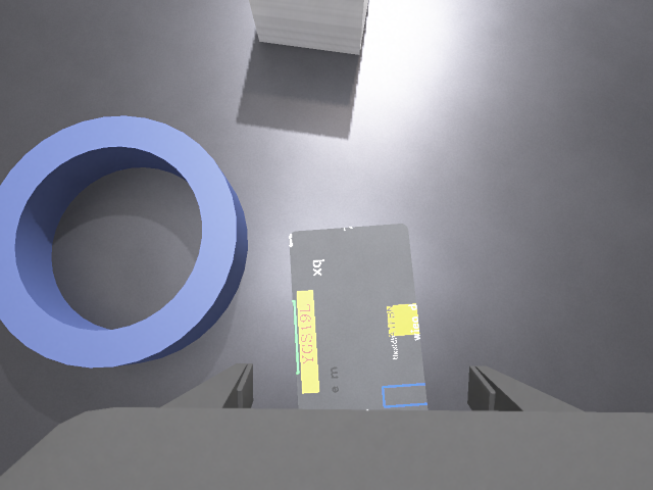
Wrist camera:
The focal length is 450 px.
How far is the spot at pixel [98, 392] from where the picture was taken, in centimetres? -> Estimated at 19.4 cm.
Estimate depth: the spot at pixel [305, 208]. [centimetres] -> Roughly 20.8 cm from the viewpoint.
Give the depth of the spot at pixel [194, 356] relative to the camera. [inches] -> Estimated at 7.7 in.
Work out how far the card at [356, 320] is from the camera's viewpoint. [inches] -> Its depth is about 7.8 in.
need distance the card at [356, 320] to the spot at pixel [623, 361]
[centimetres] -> Looks like 11.4 cm.
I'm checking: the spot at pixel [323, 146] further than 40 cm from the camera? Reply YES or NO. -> NO
